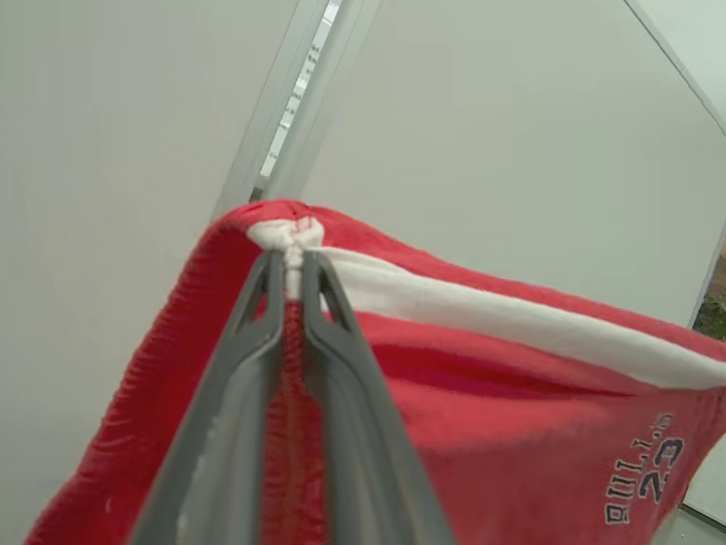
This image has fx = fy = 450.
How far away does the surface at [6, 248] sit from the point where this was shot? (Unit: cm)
31.5 cm

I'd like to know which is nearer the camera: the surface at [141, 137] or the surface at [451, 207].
the surface at [141, 137]

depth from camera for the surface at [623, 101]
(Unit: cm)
78.8 cm

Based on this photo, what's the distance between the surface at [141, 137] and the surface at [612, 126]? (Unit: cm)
74.4 cm

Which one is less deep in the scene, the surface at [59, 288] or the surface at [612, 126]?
the surface at [59, 288]

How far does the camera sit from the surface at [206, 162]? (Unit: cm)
40.6 cm

